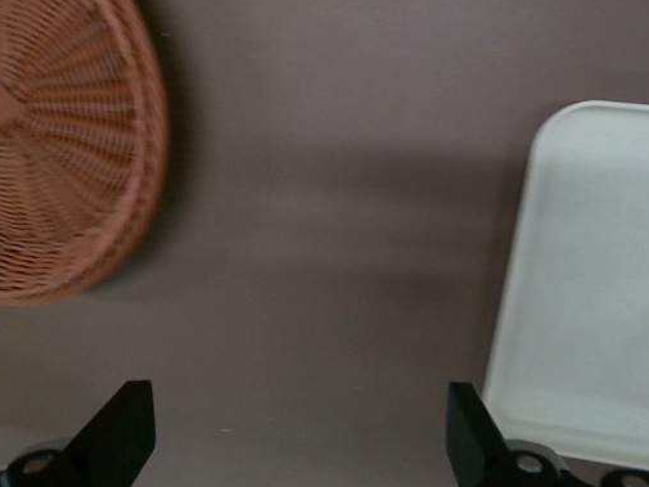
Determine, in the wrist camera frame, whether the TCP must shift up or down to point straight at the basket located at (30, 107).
Up
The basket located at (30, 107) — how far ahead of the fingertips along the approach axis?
8.9 inches
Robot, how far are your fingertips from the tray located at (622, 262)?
10.8 inches
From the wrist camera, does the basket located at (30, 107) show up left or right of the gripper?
Left
